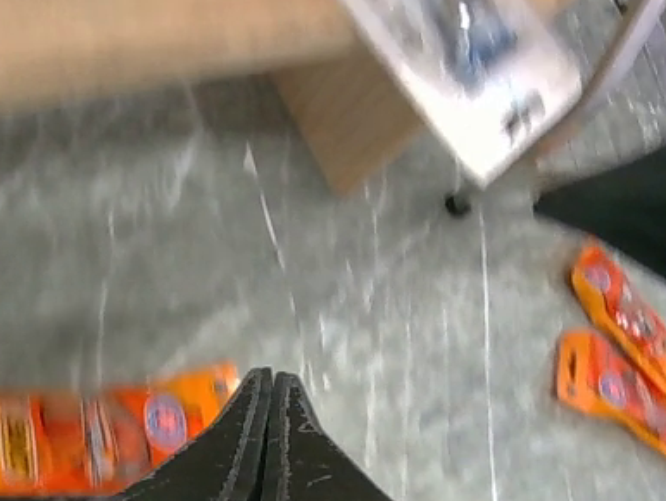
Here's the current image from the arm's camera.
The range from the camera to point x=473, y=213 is 578 mm.
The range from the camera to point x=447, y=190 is 572 mm.
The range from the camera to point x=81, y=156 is 414 mm.
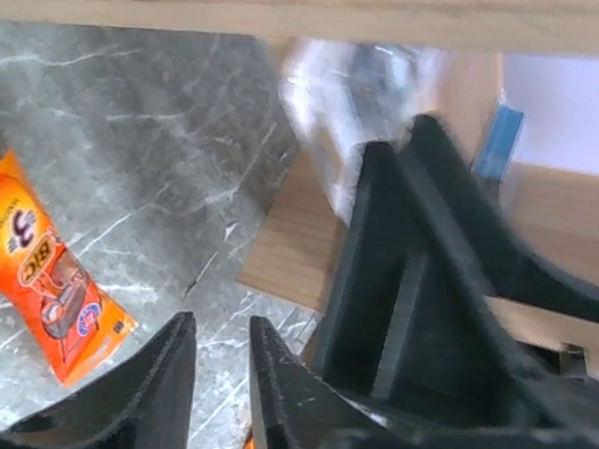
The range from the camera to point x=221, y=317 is 569 mm.
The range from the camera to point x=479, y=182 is 248 mm.
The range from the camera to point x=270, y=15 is 157 mm.
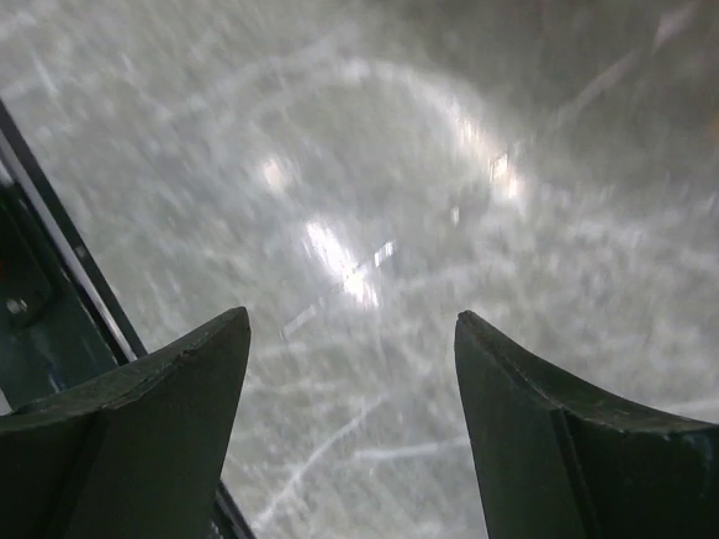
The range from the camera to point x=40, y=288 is 410 mm.
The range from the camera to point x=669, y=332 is 272 mm.
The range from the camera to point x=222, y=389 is 123 mm.
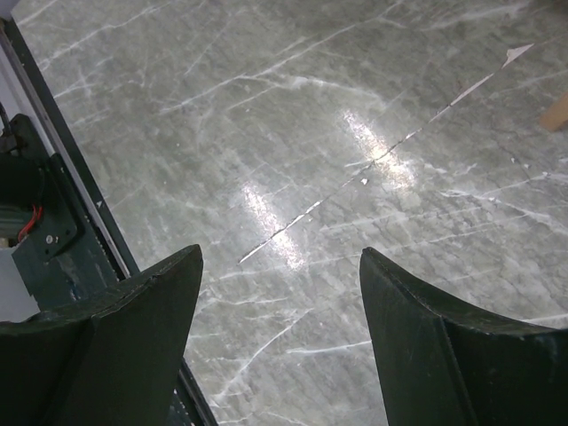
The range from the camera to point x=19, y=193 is 404 mm.
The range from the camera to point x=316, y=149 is 336 mm.
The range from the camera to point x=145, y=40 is 416 mm.
